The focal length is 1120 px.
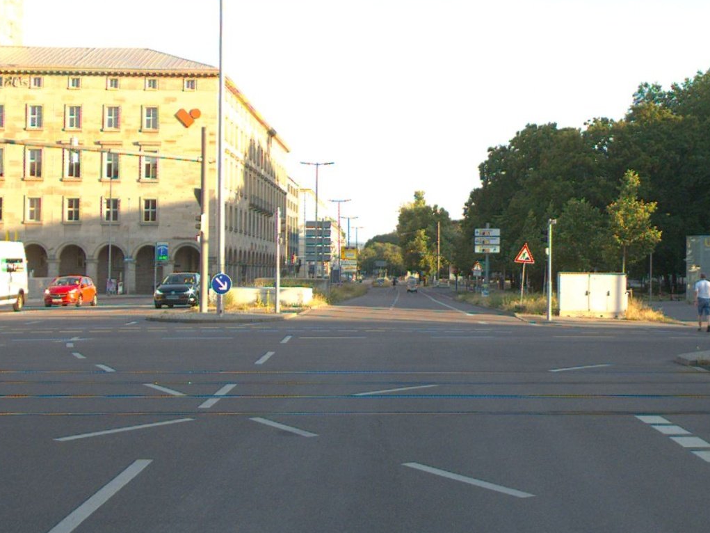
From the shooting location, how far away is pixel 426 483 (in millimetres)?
7701

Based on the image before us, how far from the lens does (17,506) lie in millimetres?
7030

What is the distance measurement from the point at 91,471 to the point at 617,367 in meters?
10.6

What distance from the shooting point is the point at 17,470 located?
8452 mm

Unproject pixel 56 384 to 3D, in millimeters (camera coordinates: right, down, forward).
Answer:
(-3727, 1407, 14386)

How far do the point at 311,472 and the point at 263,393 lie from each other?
5.07 metres

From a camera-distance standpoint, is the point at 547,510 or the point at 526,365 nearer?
the point at 547,510

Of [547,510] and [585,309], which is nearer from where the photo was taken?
[547,510]

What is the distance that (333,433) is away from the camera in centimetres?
1001

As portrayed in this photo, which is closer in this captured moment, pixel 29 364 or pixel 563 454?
pixel 563 454

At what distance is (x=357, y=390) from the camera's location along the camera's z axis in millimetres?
13639

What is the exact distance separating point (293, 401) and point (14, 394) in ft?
10.8

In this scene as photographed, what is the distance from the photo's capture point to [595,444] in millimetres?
9273

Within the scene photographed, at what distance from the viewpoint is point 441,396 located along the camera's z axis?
1290 cm

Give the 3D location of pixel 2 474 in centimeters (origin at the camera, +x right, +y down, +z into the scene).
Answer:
(-248, 140, 814)

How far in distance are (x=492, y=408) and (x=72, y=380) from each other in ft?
20.0

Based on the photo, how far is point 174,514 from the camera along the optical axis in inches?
266

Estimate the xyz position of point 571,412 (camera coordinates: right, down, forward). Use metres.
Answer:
(2.22, 1.42, 11.43)

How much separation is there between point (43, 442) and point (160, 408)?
2.19m

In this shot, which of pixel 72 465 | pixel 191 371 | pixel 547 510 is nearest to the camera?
pixel 547 510

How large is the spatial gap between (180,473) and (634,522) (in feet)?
10.9

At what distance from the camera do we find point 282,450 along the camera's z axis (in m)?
9.26

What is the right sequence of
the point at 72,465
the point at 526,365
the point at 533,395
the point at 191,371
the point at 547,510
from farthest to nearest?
the point at 526,365
the point at 191,371
the point at 533,395
the point at 72,465
the point at 547,510
